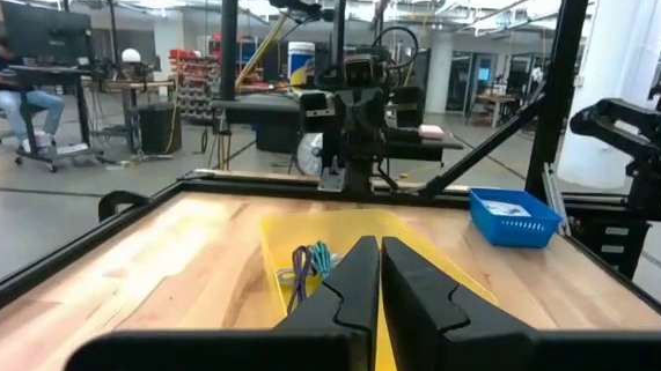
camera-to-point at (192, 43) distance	474.1 cm
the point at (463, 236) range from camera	61.3 cm
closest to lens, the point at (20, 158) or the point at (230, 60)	the point at (230, 60)
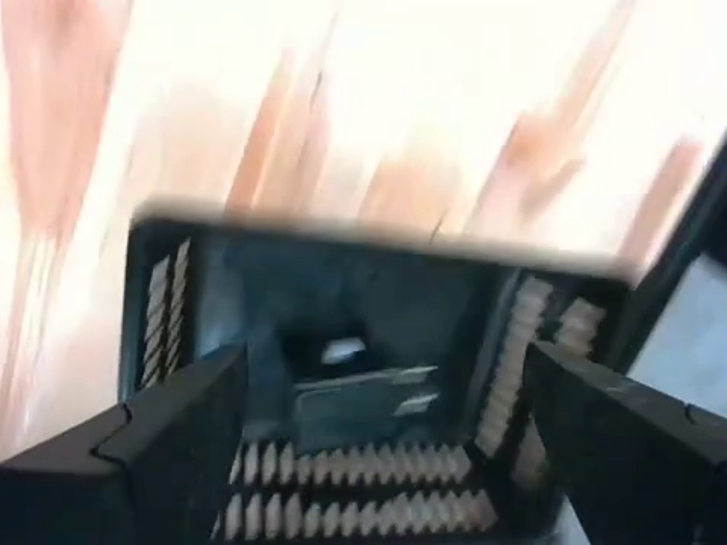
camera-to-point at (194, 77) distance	15.3 cm
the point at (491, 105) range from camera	18.6 cm
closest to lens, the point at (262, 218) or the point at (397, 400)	the point at (262, 218)
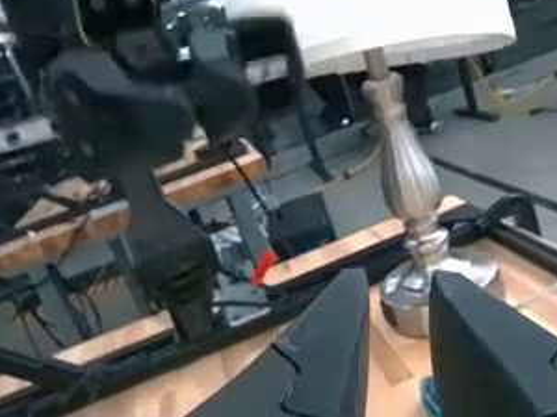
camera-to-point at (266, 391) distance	6.5 cm
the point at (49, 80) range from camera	30.5 cm
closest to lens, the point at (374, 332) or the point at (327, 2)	the point at (327, 2)
